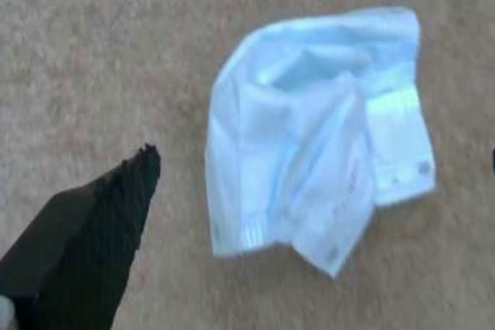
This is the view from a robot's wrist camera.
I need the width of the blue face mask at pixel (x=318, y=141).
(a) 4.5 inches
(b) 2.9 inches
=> (a) 4.5 inches
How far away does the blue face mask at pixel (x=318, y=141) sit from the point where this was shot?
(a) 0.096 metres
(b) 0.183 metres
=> (b) 0.183 metres
